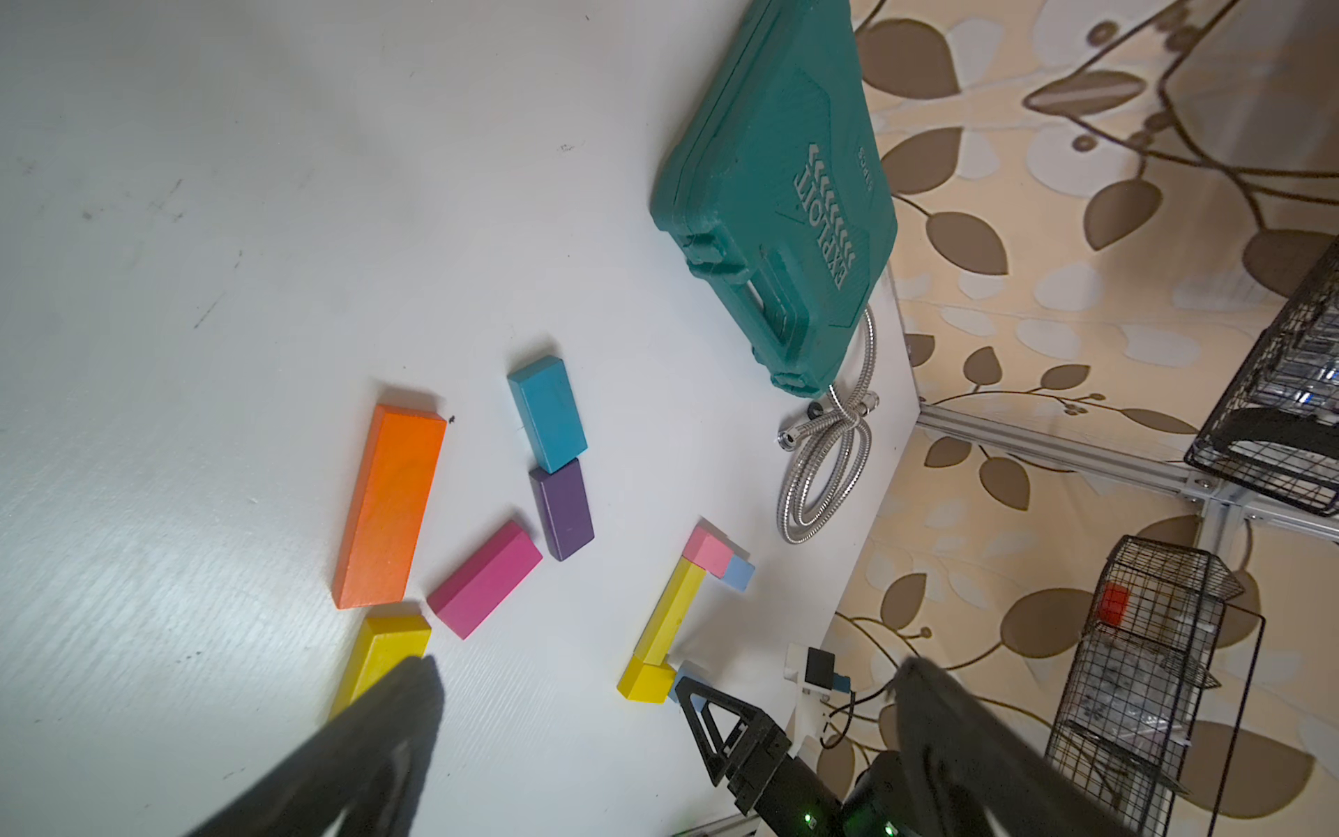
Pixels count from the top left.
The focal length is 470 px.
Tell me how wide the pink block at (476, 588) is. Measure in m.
It's about 0.03 m across.
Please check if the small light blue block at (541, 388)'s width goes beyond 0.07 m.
No.
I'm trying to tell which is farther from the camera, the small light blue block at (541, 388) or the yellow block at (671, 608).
The yellow block is the farther one.
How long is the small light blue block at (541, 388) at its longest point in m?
I'd guess 0.06 m.
